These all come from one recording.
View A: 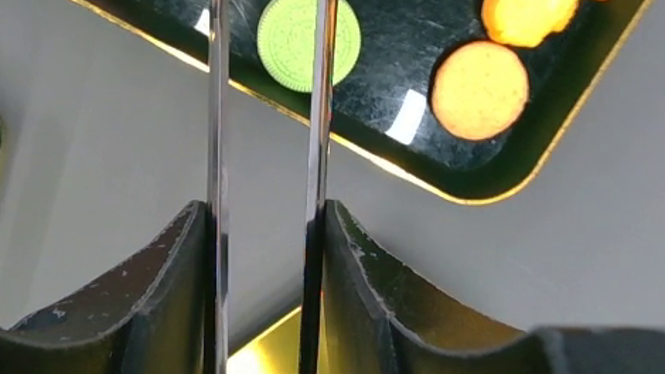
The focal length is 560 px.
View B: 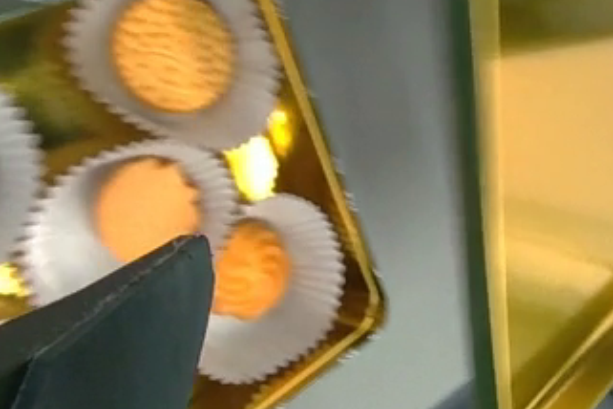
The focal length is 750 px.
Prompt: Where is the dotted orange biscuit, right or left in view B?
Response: Left.

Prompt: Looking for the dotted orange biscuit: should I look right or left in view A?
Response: Right.

